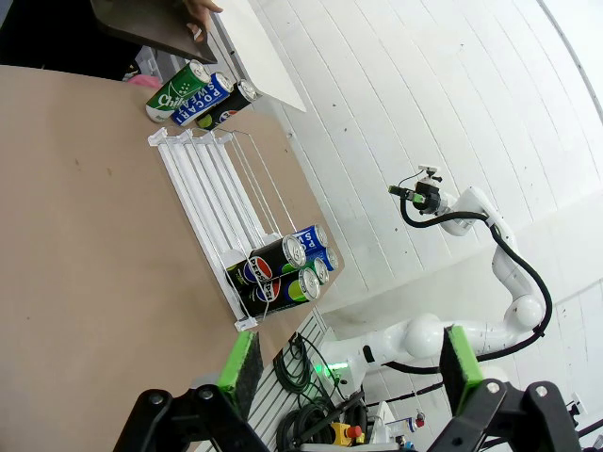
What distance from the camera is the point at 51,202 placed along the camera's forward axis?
344mm

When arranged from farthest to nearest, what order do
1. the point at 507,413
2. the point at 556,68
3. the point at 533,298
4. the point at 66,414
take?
the point at 556,68 → the point at 533,298 → the point at 66,414 → the point at 507,413

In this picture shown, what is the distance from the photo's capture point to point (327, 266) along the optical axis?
0.683 m

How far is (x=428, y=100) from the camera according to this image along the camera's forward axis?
6.081 feet

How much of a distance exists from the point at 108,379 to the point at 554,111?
234.4cm

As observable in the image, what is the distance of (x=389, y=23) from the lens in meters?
1.842

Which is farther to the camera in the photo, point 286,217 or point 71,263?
point 286,217

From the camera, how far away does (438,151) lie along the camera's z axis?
6.181 ft

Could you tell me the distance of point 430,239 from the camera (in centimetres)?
198.2

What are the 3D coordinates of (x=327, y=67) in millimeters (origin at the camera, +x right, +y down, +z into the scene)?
(174, -1042, 2026)

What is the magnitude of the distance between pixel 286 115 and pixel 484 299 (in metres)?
1.752

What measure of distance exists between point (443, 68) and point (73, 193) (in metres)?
2.051

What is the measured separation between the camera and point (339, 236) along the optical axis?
7.149 ft

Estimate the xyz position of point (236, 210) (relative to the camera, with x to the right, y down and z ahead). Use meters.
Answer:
(-0.135, -0.040, 0.709)

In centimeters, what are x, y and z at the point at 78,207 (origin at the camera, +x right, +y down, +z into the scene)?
(-28.9, -2.9, 38.0)

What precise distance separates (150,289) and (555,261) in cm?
221.3

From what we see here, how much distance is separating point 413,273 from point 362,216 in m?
0.484

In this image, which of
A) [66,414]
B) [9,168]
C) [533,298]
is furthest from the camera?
[533,298]

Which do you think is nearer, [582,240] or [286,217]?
[286,217]

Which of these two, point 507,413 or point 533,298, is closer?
point 507,413

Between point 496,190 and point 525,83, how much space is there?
2.324 ft

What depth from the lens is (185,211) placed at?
57.0 centimetres

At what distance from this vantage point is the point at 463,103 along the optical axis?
1785 mm
